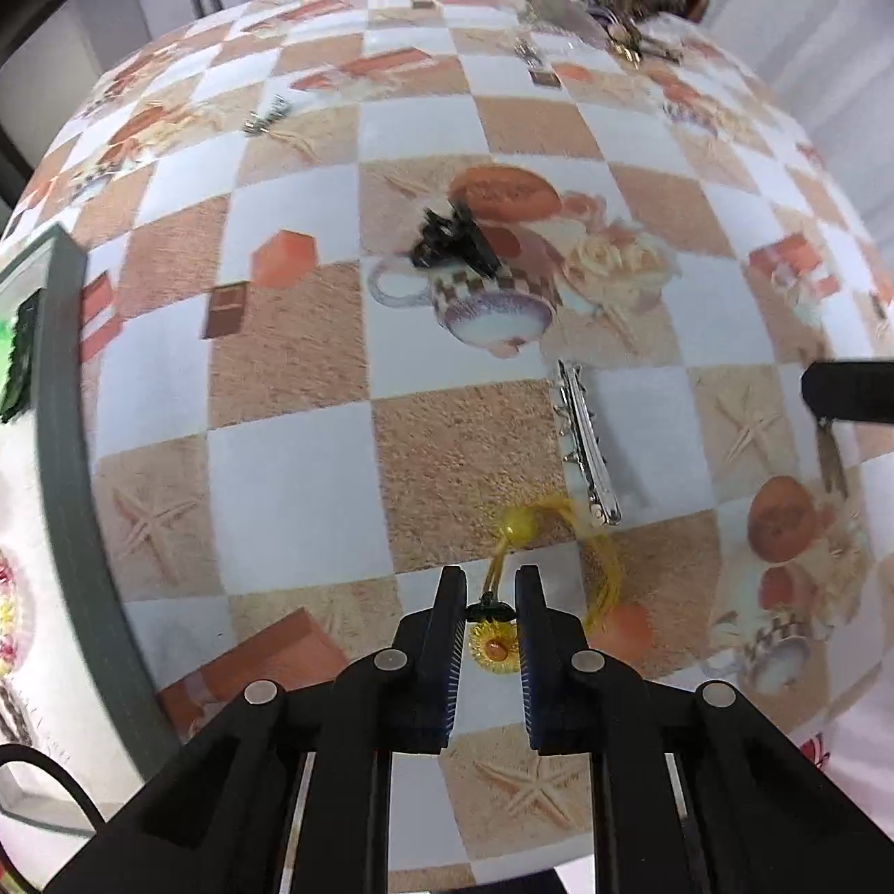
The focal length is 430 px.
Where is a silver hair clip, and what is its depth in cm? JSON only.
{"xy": [587, 448], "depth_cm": 15.3}
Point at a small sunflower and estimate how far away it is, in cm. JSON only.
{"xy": [494, 647], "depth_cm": 13.1}
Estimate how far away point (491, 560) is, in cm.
14.6
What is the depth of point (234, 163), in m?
0.152
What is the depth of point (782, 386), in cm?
18.1
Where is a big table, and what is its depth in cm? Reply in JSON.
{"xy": [295, 481], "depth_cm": 13.9}
